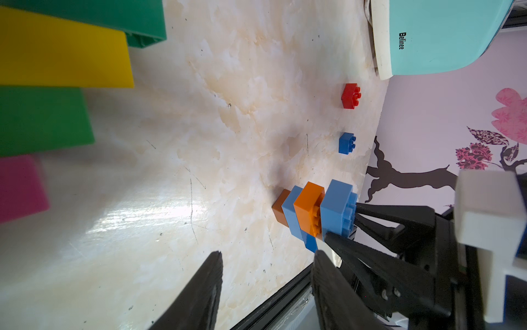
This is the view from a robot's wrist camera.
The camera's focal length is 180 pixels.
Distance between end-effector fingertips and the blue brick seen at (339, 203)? roughly 9.0 centimetres
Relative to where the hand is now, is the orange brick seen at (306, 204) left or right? right
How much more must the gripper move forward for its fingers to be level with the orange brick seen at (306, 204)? roughly 7.8 centimetres
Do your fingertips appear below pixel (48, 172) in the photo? yes
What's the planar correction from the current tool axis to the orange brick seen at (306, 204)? 4.0 centimetres right; 2.9 centimetres down
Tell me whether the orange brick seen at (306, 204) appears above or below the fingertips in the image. above
